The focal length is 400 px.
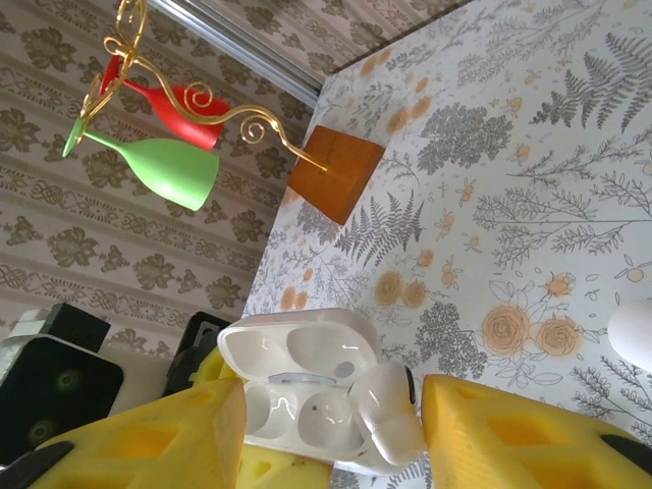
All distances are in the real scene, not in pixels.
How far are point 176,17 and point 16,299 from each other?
548 millimetres

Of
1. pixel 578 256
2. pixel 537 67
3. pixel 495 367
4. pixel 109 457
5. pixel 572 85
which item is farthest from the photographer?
pixel 537 67

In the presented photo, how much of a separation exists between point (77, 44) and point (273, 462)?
2.508 feet

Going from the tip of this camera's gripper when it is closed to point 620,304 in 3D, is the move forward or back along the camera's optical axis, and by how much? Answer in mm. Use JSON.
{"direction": "forward", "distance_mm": 169}

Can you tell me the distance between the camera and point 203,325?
20.3 cm

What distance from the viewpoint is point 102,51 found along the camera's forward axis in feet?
2.17

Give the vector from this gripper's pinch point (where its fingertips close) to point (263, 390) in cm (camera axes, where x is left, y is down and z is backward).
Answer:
(2.2, 1.1, -3.4)

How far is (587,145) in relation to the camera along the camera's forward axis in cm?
31.8

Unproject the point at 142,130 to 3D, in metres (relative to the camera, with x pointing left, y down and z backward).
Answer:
(0.331, -0.201, -0.700)

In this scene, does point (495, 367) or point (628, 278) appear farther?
point (495, 367)

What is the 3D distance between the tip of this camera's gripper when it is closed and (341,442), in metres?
0.02

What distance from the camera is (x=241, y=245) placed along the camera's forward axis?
80.8 centimetres

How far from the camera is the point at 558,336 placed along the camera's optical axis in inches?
11.25

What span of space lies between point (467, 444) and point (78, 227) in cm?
73.8

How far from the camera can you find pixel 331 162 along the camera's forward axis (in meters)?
0.62

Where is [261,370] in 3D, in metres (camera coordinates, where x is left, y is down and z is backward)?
(0.022, 0.041, -0.128)

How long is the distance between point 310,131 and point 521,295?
1.814 feet

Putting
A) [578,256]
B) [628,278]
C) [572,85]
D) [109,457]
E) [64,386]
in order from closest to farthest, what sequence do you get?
[109,457] → [64,386] → [628,278] → [578,256] → [572,85]

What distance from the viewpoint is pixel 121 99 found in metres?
0.68

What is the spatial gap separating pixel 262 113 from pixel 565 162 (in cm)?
38.7

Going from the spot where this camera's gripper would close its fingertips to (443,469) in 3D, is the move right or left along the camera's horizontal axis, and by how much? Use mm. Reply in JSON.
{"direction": "right", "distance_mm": 22}

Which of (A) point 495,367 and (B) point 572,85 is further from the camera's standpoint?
(B) point 572,85

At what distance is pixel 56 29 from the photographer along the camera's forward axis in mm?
627

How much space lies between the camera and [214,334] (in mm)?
169

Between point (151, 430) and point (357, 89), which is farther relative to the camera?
point (357, 89)

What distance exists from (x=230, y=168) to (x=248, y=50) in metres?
0.23

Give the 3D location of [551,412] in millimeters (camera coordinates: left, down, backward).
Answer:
(-40, 30, -71)
